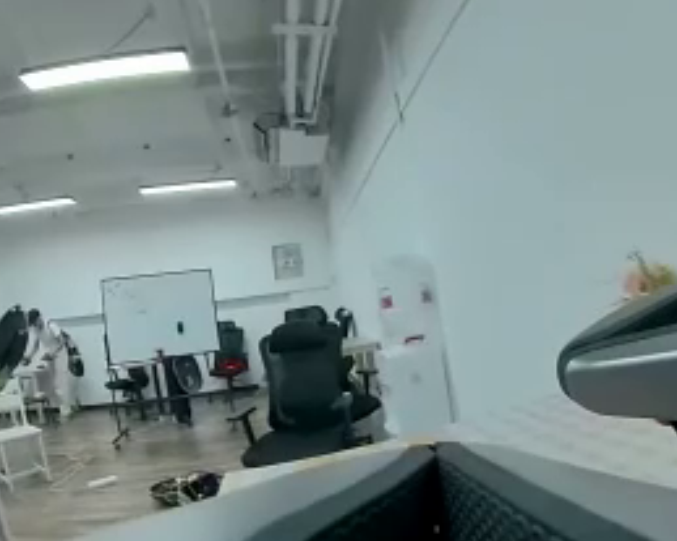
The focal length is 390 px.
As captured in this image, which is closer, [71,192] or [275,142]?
[275,142]

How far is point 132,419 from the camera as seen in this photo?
16.672 ft

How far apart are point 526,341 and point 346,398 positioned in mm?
1157

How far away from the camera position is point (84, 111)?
389.4 cm

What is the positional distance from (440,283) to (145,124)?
4.152 meters

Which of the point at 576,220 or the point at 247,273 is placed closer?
the point at 576,220

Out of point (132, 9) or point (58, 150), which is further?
point (58, 150)

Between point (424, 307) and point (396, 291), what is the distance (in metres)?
0.174

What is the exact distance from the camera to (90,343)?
5601 millimetres

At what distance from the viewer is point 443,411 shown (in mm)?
1920

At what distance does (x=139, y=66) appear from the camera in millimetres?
2464

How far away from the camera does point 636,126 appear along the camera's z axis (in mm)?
676

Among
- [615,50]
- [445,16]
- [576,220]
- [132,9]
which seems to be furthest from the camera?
[132,9]

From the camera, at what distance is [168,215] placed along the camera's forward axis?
5.689 meters

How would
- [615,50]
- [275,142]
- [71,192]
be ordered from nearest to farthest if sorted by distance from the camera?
[615,50]
[275,142]
[71,192]

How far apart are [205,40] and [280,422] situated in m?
3.243

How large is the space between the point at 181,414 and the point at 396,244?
3.879 metres

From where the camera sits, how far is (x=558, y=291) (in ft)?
3.400

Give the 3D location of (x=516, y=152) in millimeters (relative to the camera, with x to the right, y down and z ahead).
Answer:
(565, -386, 1158)

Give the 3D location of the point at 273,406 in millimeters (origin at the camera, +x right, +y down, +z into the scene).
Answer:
(-417, 833, 2409)

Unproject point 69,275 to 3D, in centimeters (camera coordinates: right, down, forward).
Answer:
(-397.9, 9.2, 550.6)

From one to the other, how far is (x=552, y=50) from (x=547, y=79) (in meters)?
0.084

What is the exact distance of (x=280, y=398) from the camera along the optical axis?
2.393 m
